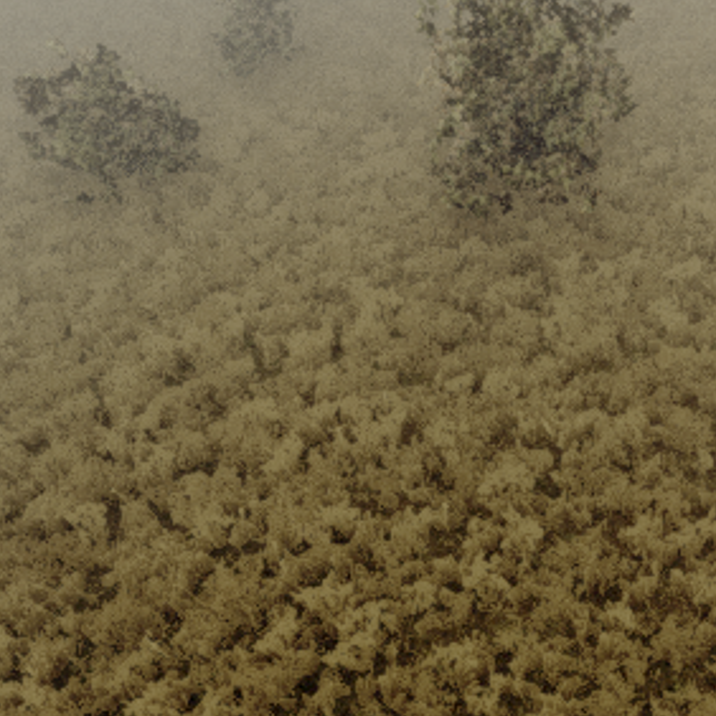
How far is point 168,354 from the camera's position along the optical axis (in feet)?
43.8

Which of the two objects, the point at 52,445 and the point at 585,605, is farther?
the point at 52,445

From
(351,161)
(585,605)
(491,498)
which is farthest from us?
(351,161)

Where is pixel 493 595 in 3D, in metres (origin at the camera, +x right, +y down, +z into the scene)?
(1.53, 2.62, 8.75)

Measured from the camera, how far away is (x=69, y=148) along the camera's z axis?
17244 millimetres

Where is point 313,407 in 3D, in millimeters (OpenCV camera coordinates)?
(-514, 696, 11412)

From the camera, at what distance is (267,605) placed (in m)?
9.51

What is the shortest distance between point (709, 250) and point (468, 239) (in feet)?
13.2

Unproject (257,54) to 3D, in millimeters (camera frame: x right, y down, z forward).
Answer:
(-2348, -7749, 21912)

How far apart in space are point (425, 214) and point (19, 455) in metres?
7.81

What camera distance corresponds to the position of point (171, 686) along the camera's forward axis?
8.95 metres

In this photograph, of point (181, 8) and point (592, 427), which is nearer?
point (592, 427)

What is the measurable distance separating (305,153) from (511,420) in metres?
9.77

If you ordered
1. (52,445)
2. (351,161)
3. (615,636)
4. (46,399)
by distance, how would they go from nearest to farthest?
(615,636), (52,445), (46,399), (351,161)

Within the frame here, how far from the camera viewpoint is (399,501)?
34.1ft

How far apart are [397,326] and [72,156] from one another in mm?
9065

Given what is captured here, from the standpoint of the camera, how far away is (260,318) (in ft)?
45.8

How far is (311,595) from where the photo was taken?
888cm

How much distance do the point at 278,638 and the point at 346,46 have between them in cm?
1947

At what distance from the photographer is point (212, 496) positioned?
1065 cm

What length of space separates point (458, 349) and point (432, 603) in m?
4.13

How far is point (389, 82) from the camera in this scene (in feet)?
69.0

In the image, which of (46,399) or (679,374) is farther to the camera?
(46,399)
